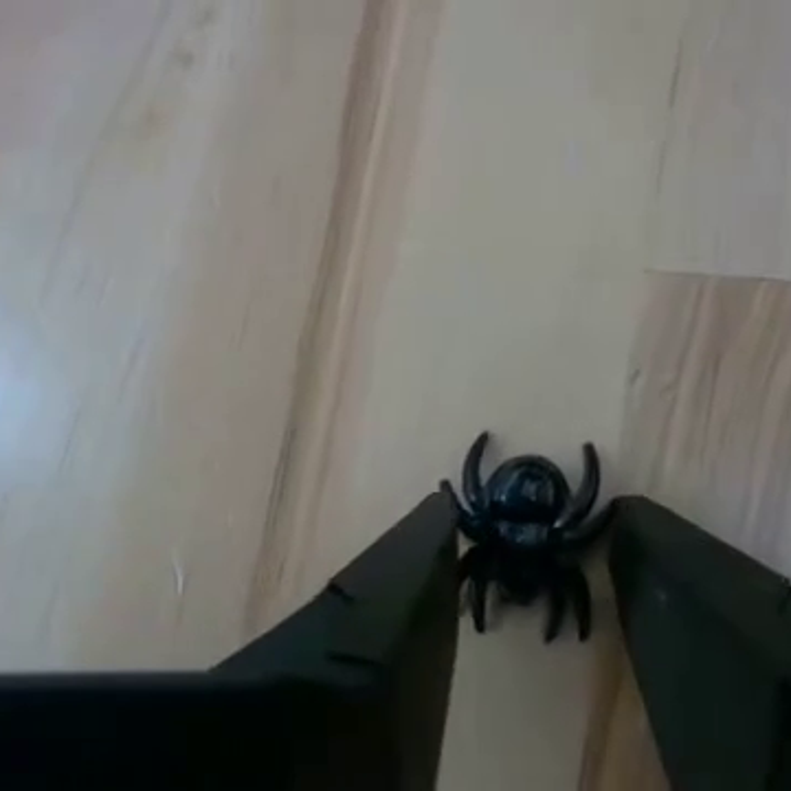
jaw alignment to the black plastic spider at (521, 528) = left by 0.3 cm; down by 0.0 cm
